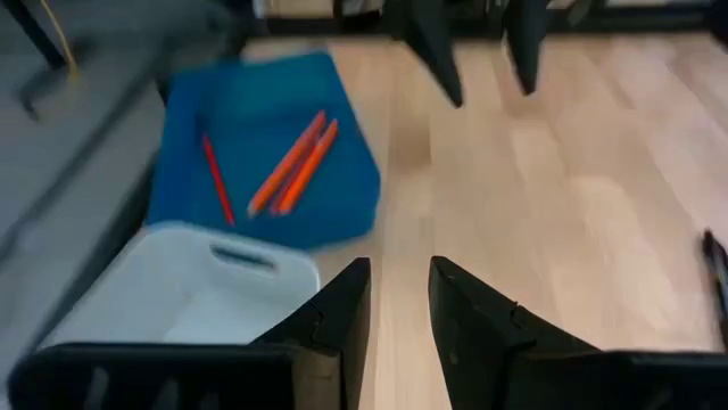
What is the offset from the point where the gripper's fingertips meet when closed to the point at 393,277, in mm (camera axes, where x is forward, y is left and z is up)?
(205, -12, -39)

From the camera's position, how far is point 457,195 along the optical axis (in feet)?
1.22

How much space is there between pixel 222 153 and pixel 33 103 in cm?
241.7

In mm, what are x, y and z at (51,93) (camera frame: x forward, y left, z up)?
(2108, 1825, 663)

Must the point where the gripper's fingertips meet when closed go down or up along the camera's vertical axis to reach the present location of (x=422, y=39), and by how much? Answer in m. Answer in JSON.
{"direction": "up", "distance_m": 0.128}

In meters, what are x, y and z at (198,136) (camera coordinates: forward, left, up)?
(0.442, 0.203, 0.087)

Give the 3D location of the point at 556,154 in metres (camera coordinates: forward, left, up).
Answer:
(0.401, -0.207, 0.059)

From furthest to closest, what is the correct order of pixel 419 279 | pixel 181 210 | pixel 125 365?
pixel 181 210 → pixel 419 279 → pixel 125 365

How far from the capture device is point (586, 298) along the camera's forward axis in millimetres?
293

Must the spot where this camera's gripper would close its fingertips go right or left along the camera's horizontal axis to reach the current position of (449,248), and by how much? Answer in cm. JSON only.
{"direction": "right", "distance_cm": 6.4}

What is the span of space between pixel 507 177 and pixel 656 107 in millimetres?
235

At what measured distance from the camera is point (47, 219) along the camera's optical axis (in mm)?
1492

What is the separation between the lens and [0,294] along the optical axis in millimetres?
1277

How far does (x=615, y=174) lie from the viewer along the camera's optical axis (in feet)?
1.24

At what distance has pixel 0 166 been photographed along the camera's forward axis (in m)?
1.71

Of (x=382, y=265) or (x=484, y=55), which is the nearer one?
(x=382, y=265)

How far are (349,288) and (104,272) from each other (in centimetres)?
33.7

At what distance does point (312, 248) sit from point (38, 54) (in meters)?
3.17

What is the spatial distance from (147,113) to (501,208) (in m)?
2.12

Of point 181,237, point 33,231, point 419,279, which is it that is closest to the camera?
point 181,237

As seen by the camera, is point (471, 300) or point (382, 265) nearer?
point (471, 300)

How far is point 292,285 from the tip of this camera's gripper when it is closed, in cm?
17.4

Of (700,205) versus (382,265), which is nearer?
(382,265)

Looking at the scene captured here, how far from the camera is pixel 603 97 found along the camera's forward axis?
1.518 feet

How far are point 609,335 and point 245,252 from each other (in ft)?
0.90

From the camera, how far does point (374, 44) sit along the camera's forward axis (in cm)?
58.4

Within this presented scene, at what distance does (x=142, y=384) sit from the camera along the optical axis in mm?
36
